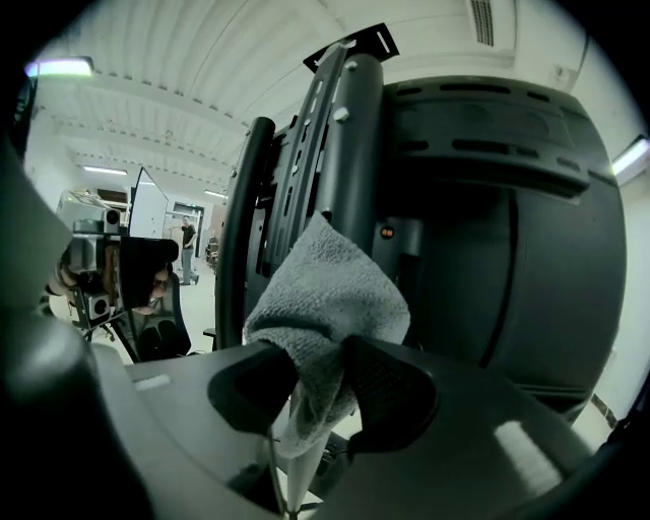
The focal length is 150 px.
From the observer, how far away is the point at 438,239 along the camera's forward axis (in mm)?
154

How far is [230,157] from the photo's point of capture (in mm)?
2422

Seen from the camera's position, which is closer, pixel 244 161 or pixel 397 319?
pixel 397 319

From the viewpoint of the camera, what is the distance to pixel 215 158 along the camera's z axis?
7.993ft

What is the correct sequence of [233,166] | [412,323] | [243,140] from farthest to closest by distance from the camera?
[233,166] → [243,140] → [412,323]

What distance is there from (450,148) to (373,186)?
0.252 feet

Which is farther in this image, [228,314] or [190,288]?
[190,288]

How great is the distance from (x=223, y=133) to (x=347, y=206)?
9.722ft

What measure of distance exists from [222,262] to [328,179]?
0.696ft

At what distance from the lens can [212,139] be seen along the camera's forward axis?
180.6 cm

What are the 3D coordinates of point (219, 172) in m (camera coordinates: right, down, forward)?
(-2.487, -2.071, 2.879)

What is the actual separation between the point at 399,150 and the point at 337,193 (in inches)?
3.40

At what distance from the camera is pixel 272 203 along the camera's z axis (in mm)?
252

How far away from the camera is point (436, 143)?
96 mm

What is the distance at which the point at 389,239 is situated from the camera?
0.174m

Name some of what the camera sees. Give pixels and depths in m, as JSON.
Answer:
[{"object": "cloth", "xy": [327, 296], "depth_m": 0.088}]

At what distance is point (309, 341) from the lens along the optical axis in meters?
0.078

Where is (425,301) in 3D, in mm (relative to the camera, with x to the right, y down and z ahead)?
(118, 49, 161)
